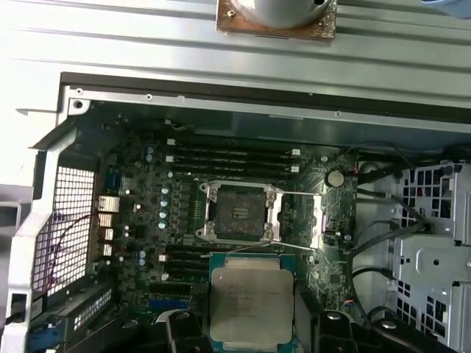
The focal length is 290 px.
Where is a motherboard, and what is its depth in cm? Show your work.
Location: (199, 195)
Edge pixels: (113, 218), (351, 237)
Size in pixels = sqrt((351 - 113)**2 + (237 - 218)**2) = 239 px
Physical size ~ 28.5 cm
Distance from the camera = focal length * physical size / size in pixels = 290 * 28.5 / 239 = 34.6 cm
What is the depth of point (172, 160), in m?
0.340
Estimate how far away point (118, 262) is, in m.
0.345
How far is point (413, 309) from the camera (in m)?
0.332
